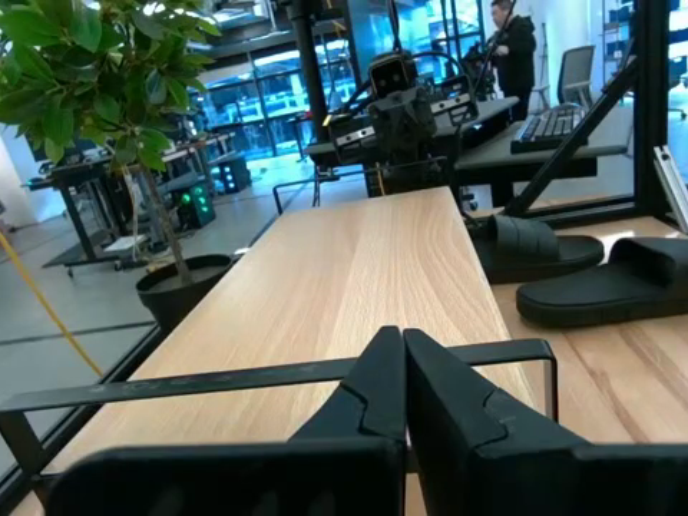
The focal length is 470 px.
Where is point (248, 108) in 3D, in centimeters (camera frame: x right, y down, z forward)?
(-93.4, -147.1, 459.7)

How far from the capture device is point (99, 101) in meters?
0.431

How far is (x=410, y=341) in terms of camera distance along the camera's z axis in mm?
95

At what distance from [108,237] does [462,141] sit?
3634 mm

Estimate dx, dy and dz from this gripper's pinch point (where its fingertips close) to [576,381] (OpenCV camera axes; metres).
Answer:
(0.186, 0.086, 0.279)

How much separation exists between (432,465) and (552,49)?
166.29 inches

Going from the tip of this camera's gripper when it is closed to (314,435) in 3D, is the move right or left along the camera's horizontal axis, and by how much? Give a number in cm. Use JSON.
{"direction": "left", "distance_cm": 1.7}

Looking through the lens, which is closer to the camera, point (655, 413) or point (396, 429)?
point (396, 429)

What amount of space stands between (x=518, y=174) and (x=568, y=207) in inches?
9.21

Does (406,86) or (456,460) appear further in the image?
(406,86)

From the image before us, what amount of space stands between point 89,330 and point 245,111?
8.855ft

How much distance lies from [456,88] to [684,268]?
33.5 cm

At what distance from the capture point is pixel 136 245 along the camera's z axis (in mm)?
3687

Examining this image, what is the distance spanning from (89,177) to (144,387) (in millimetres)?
4151

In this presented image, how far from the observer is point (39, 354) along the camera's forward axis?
8.508 ft

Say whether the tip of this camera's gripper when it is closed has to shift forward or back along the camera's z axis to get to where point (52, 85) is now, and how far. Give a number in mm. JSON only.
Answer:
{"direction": "forward", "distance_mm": 304}

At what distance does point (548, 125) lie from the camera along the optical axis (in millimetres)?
1068

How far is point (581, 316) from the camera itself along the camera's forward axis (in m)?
0.449

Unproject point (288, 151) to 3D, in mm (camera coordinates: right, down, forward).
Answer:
(-547, -1062, 4651)

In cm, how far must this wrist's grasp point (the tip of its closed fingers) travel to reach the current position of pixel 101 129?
45.4

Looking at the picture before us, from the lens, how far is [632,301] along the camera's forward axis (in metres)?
0.441

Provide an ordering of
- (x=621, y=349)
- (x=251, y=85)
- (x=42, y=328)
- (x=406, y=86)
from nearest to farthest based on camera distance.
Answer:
(x=621, y=349), (x=406, y=86), (x=42, y=328), (x=251, y=85)

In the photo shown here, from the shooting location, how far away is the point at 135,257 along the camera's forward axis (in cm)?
372.5

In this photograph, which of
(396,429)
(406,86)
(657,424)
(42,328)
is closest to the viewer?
(396,429)

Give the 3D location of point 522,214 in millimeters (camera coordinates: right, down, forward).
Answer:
(284, -70, 731)

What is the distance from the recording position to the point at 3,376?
7.992ft
